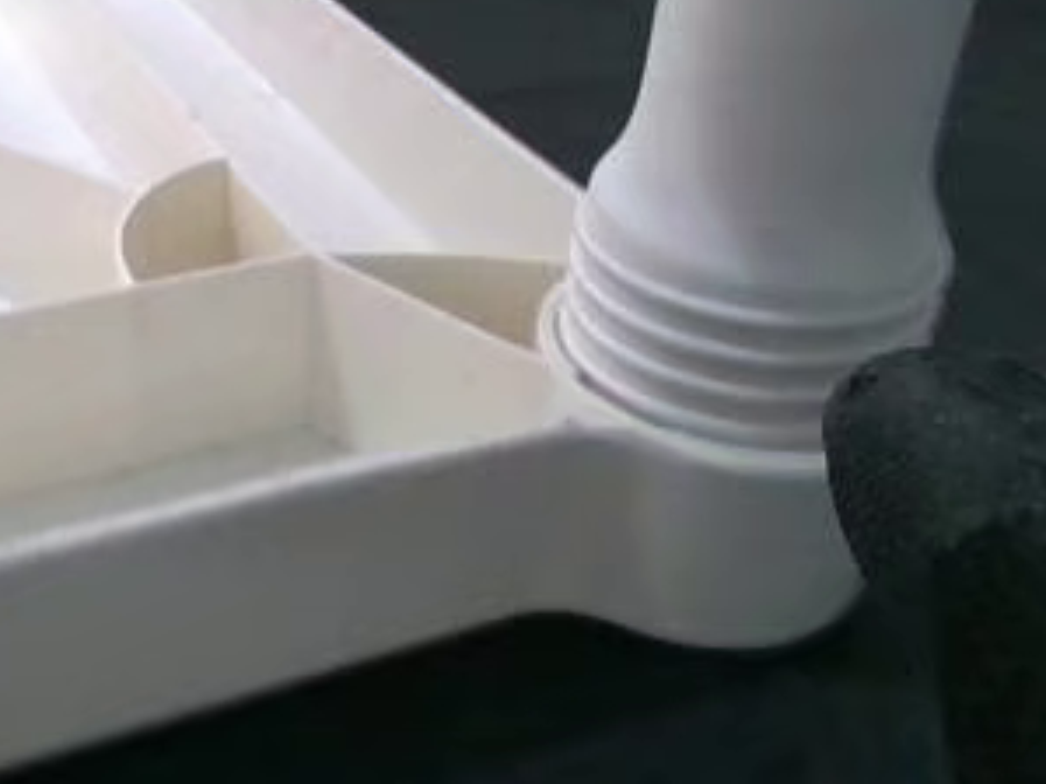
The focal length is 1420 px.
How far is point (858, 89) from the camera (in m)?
0.171
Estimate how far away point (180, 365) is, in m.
0.225
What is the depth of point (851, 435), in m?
0.095
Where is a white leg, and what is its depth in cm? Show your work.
Location: (760, 250)
Edge pixels: (598, 165), (951, 268)
Size in pixels = √((951 − 598)² + (268 − 165)²) = 368 px
True size ≈ 4.8 cm
Depth = focal length × true size / size in pixels = 1420 × 4.8 / 368 = 18.5 cm
